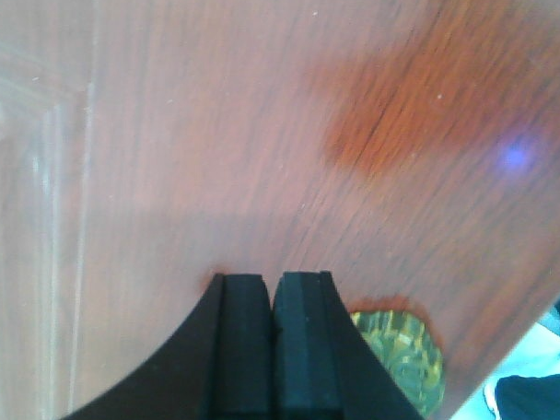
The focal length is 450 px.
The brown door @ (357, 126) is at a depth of 15.5 centimeters.
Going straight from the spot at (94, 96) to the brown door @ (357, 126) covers 10.0 centimeters.
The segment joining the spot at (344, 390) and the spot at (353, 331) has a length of 1.8 centimeters.
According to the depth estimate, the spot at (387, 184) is 16.4 centimeters from the camera.
